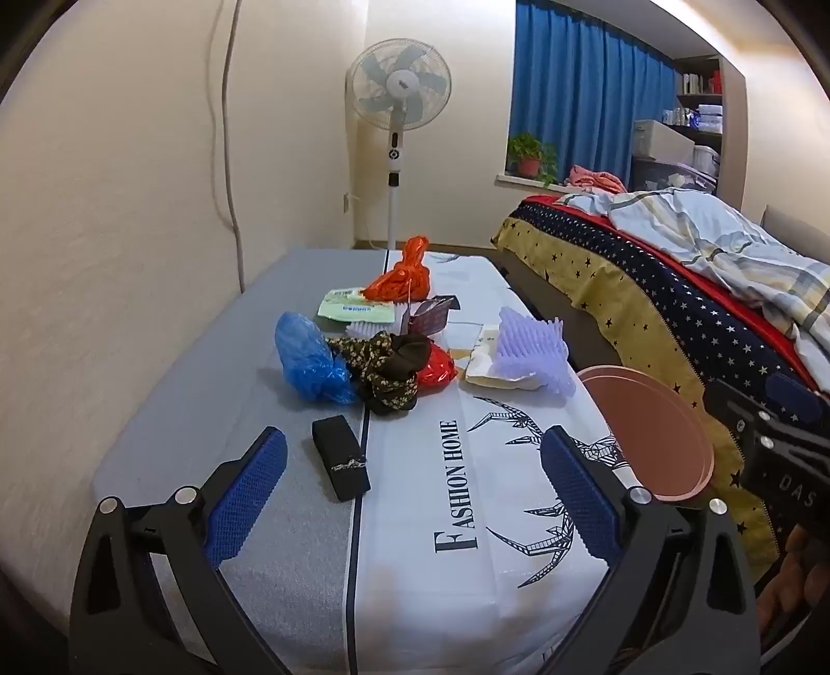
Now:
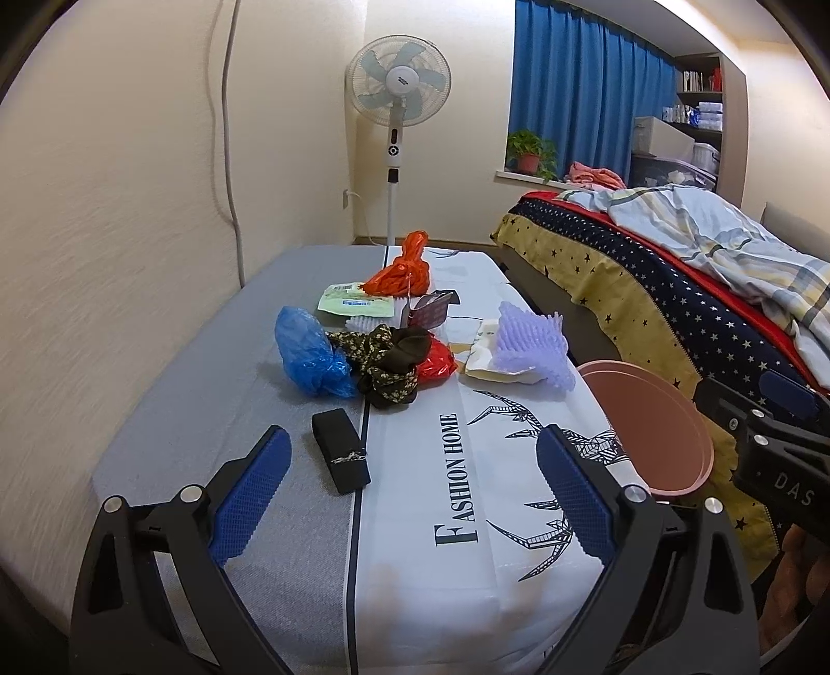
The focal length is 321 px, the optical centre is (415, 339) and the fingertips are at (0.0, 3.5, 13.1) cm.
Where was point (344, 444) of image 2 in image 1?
[343, 451]
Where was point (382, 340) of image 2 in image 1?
[382, 346]
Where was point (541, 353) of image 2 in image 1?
[542, 359]
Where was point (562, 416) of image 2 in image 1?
[562, 422]
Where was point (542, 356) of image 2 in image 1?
[543, 362]
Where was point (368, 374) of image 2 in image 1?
[368, 380]
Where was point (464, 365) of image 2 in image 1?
[464, 371]
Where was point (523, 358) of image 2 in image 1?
[524, 363]
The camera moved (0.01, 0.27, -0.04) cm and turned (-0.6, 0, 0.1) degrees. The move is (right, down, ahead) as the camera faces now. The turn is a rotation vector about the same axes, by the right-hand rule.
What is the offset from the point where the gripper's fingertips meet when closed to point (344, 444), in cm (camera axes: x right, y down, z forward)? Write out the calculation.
In image 1: (343, 451)
Lens distortion: small
Corrected for the turn = (343, 451) rotated by (0.6, 0, -0.1) degrees = (343, 447)
Shift in y = 447 - 444 = 3 px, too small to triangulate
Depth ≈ 21.9 cm
Right of the camera ≈ -5.2 cm
Down from the camera ≈ 7.6 cm
From the fingertips = (right, down, depth) - fingertips = (-5.2, 7.6, 21.9) - (0.0, 3.5, 13.1) = (-5.2, 4.1, 8.8) cm
Between the fingers? no
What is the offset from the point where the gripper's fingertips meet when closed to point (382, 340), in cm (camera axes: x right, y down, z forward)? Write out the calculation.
In image 1: (382, 346)
Lens distortion: small
Corrected for the turn = (382, 346) rotated by (0.6, 0, -0.1) degrees = (382, 343)
Shift in y = 343 - 340 = 3 px, too small to triangulate
Depth ≈ 28.7 cm
Right of the camera = (x - centre x) × depth / focal length = (382 - 415) × 28.7 / 321 = -3.0 cm
Down from the camera = (y - centre y) × depth / focal length = (340 - 339) × 28.7 / 321 = 0.1 cm
From the fingertips = (right, down, depth) - fingertips = (-3.0, 0.1, 28.7) - (0.0, 3.5, 13.1) = (-3.0, -3.4, 15.6) cm
Between the fingers? no
